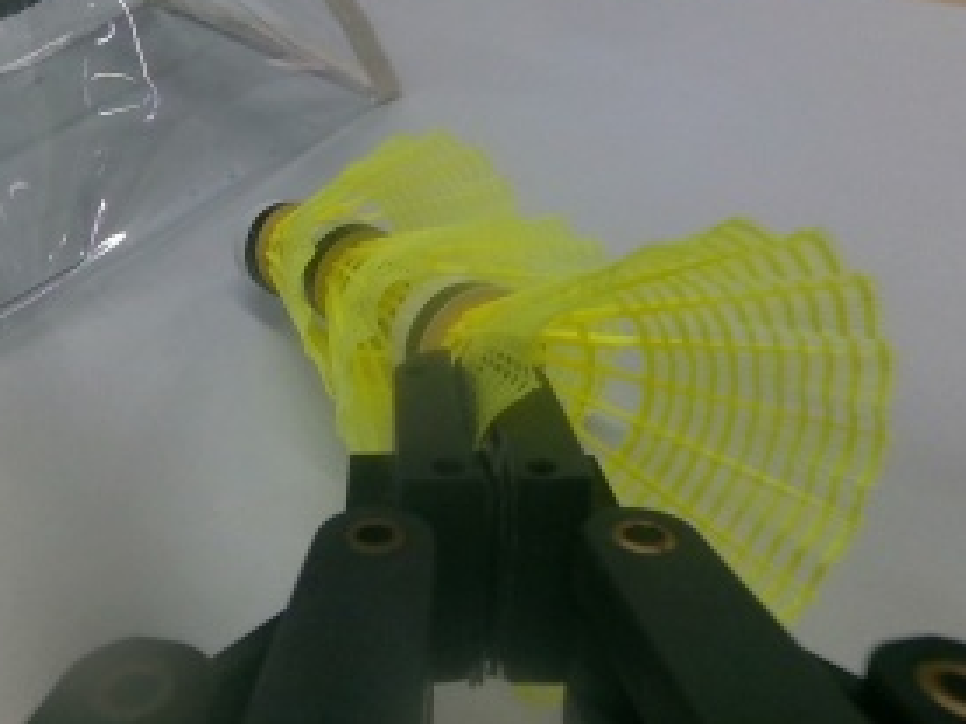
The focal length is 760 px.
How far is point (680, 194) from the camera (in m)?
0.226
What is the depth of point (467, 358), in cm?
11.0
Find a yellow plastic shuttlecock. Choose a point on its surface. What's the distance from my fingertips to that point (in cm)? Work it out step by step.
Where the fingertips would meet: at (455, 410), depth ~ 11.2 cm
Yellow plastic shuttlecock: at (708, 348), depth ~ 14.6 cm
Forward = object depth - fingertip depth = 14.6 - 11.2 = 3.4 cm
Right of the fingertips ~ 5.1 cm
Down from the fingertips ~ -1.0 cm
Straight-line distance = sqrt(forward**2 + right**2 + down**2) = sqrt(3.4**2 + 5.1**2 + (-1.0)**2) = 6.2 cm
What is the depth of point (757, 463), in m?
0.141
